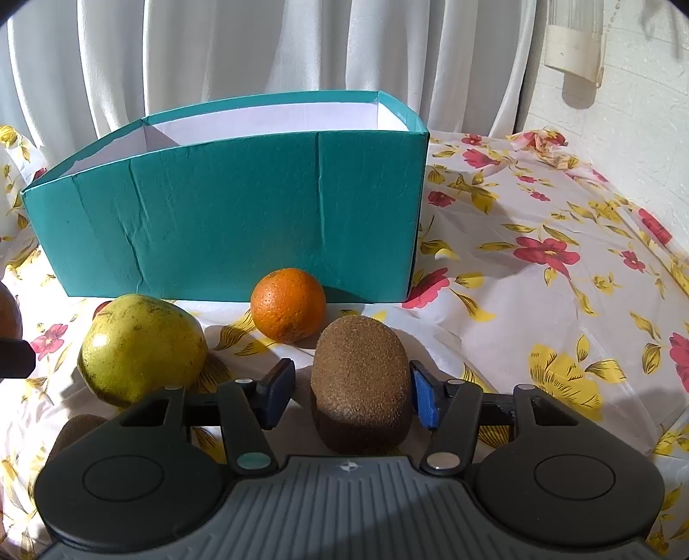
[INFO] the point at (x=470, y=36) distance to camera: 16.4 inches
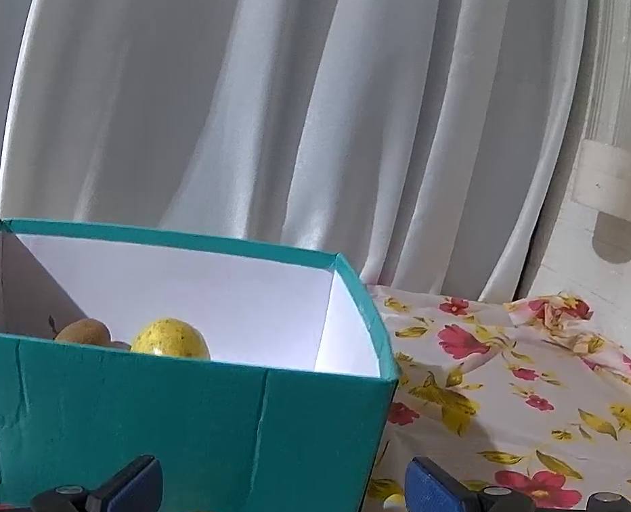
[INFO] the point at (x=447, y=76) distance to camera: 23.3 inches
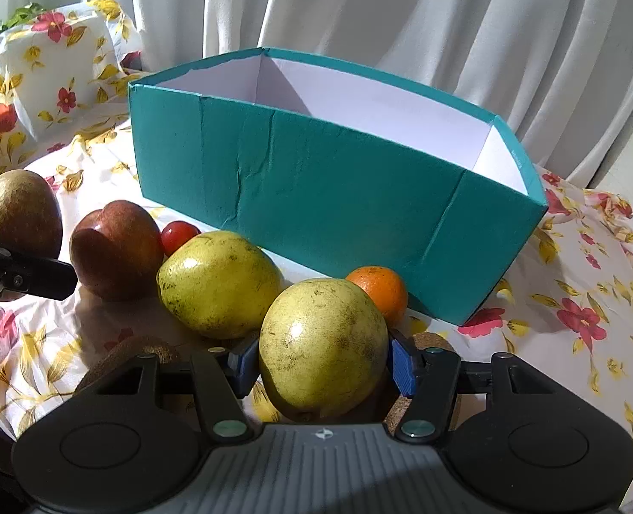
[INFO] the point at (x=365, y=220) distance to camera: 7.1 inches
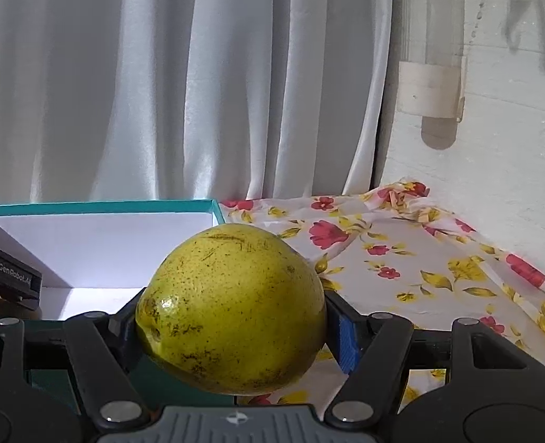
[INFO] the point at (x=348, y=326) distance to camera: 4.0 inches
